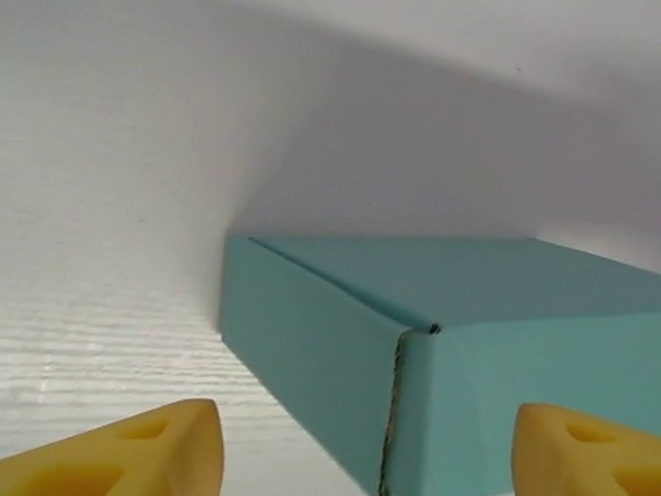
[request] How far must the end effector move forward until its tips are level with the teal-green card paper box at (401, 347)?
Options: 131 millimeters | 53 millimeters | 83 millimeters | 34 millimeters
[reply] 34 millimeters
